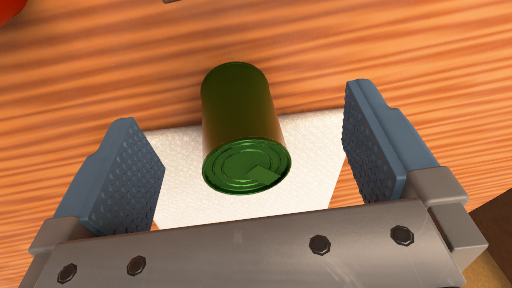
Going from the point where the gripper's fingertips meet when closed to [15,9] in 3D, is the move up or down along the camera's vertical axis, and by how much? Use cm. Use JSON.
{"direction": "up", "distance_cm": 7.2}

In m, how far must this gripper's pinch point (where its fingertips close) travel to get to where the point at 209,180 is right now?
0.073

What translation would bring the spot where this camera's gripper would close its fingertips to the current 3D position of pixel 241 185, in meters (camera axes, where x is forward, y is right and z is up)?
(0.071, -0.005, -0.038)

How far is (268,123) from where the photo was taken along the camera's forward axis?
0.180 meters

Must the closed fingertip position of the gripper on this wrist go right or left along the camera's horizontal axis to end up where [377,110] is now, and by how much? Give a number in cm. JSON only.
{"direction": "right", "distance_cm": 4.9}

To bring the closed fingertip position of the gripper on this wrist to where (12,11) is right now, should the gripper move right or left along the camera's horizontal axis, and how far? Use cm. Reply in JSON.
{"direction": "left", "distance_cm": 13.4}

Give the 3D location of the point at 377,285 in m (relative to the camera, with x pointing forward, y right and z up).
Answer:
(0.053, 0.024, -0.028)

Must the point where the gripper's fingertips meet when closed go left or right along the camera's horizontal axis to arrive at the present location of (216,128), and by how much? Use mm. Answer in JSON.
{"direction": "left", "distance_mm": 20}

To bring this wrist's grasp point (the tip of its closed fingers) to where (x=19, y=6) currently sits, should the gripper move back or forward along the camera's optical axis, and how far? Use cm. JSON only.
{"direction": "forward", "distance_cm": 3.1}

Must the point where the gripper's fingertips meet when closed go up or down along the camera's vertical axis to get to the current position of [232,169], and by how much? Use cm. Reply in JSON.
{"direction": "down", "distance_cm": 2.4}

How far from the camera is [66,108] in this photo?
0.758 ft

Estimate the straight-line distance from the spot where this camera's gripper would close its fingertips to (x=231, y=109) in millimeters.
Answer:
56

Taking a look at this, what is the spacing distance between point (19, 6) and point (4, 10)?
0.022 m

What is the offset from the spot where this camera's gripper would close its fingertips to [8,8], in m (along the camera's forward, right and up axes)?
(0.018, -0.131, 0.068)

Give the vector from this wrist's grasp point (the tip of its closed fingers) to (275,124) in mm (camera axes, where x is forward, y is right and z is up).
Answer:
(56, 19, 7)

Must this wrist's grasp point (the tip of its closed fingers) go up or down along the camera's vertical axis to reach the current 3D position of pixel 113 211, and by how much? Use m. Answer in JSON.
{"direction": "down", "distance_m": 0.031}

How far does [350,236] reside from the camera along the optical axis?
0.198ft

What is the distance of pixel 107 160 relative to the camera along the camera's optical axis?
0.339 ft
